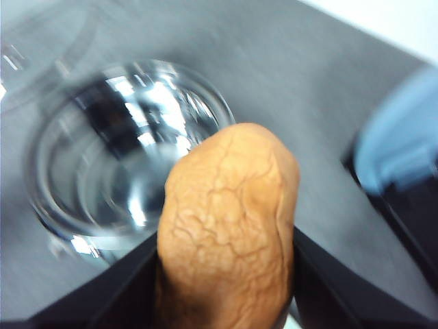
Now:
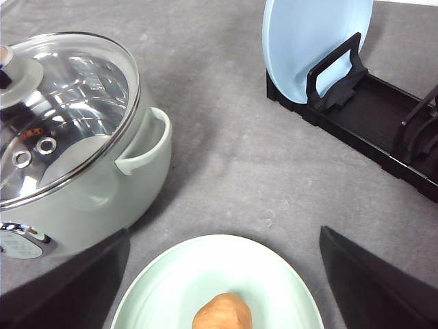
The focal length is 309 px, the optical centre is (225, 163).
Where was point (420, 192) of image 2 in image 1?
out of view
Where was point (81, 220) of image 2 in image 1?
hidden
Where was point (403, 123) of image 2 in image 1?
out of view
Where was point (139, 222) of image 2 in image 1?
hidden
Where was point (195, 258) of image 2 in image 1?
hidden
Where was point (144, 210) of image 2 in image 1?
hidden
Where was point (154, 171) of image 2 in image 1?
hidden
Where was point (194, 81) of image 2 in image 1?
[272, 114]
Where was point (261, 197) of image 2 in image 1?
hidden
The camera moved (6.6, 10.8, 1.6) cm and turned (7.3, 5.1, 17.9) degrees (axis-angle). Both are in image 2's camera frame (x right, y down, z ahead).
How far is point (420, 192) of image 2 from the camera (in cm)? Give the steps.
In image 1: out of view, so can't triangulate
Depth ≈ 36.3 cm
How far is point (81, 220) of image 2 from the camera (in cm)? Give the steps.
In image 1: hidden, so can't triangulate
Depth ≈ 30.0 cm
